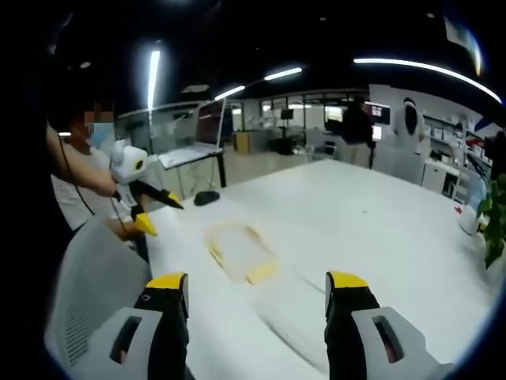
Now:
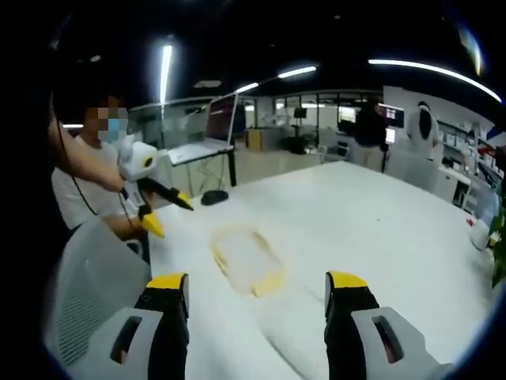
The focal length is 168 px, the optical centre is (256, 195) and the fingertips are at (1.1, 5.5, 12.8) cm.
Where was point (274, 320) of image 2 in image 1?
[270, 305]
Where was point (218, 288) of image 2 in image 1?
[215, 278]
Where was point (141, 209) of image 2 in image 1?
[134, 209]
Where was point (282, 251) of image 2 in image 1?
[275, 244]
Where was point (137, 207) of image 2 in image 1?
[129, 207]
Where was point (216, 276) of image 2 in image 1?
[212, 267]
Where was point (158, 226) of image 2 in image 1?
[150, 224]
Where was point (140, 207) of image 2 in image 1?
[132, 207]
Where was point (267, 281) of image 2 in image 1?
[261, 270]
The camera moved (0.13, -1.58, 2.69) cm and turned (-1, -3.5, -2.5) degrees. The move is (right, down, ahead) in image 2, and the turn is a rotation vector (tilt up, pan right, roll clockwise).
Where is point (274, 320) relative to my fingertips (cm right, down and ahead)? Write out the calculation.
Match in image 1: (270, 305)
Lens distortion: too large to triangulate
Estimated depth ≈ 20.3 cm
Right of the camera ≈ 2.8 cm
Down from the camera ≈ 19.1 cm
From the fingertips = (right, down, depth) - fingertips = (2.8, 19.1, 20.3) - (1.1, 5.5, 12.8) = (1.7, 13.6, 7.5) cm
Between the fingers? no
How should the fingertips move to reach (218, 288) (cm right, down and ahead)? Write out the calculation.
Match in image 1: (215, 278)
Lens distortion: too large to triangulate
Estimated depth ≈ 26.1 cm
Right of the camera ≈ -6.7 cm
Down from the camera ≈ 16.7 cm
From the fingertips = (right, down, depth) - fingertips = (-6.7, 16.7, 26.1) - (1.1, 5.5, 12.8) = (-7.8, 11.2, 13.3) cm
Between the fingers? no
